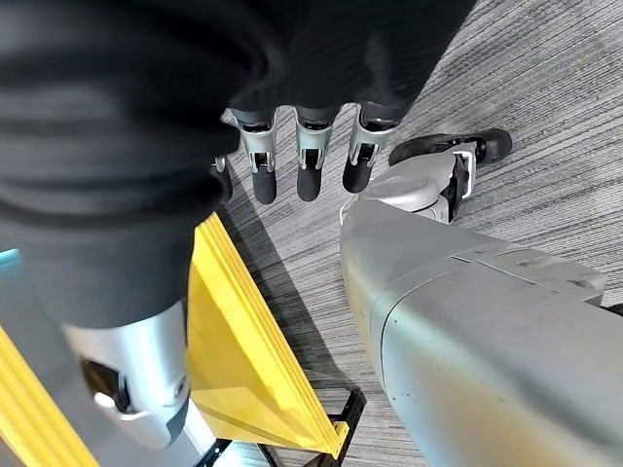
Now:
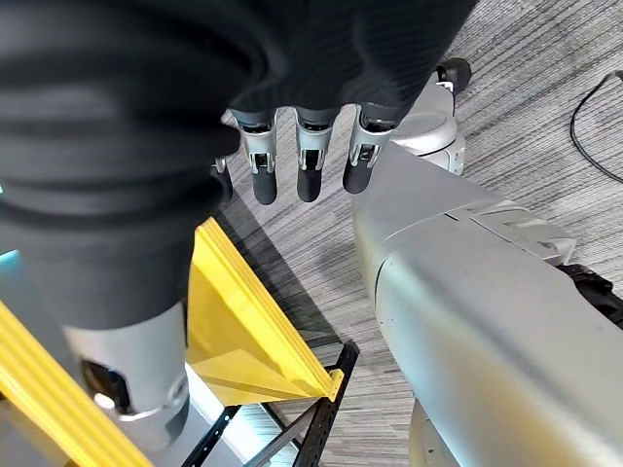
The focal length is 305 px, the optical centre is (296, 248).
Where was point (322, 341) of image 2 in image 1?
[328, 383]
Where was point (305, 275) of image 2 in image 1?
[320, 316]
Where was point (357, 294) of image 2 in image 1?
hidden
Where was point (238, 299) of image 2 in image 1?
[252, 339]
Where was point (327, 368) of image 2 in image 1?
[331, 417]
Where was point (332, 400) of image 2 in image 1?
[335, 457]
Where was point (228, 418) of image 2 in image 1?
[218, 451]
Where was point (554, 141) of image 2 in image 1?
[609, 232]
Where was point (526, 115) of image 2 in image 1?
[583, 201]
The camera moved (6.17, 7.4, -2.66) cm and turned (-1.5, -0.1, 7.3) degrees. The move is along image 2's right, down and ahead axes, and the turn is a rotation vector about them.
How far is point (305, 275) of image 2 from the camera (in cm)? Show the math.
Match in image 1: (320, 316)
Lens distortion: small
Without the rotation = (320, 316) rotated by (1.5, 0.1, -7.3) degrees = (328, 304)
Shift in y = 304 - 275 = 29 px
Pixels from centre = 304 - 248 = 56 px
Depth = (focal length * move down - pixels from centre * move ahead) / shift = (305 * 7.4 - 56 * (-2.66)) / 29 = (2257 - (-148.96)) / 29 = 2405.96 / 29 = 83.0 cm
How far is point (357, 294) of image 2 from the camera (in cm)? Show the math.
Match in image 1: hidden, so can't triangulate
Estimated depth ≈ 78.5 cm
